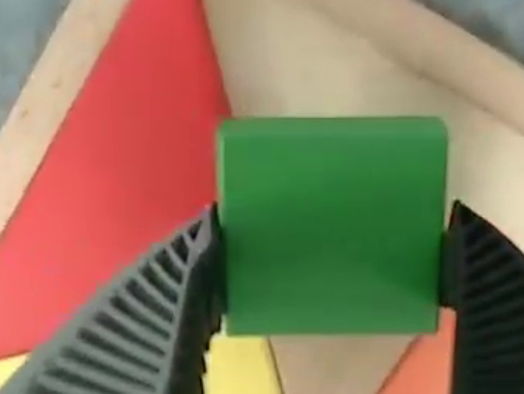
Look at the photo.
Question: Quick one: tapping the red triangle seen at 127,169 to move it farther from the green square seen at 330,203. left or right side, as seen in the image? Format: JSON
Answer: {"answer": "right"}

Question: In the camera image, which one lacks the other on its right side: the red triangle seen at 127,169 or the green square seen at 330,203? Format: JSON
Answer: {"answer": "the green square"}

